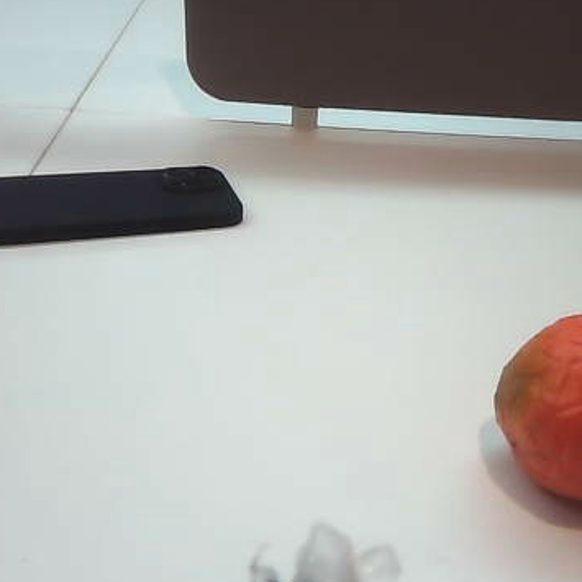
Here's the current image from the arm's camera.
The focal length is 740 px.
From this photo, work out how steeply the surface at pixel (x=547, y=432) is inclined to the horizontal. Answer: approximately 82 degrees
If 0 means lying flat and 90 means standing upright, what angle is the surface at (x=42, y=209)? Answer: approximately 1 degree
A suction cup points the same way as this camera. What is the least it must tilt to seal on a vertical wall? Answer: approximately 31 degrees
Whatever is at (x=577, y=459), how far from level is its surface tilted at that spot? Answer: approximately 87 degrees
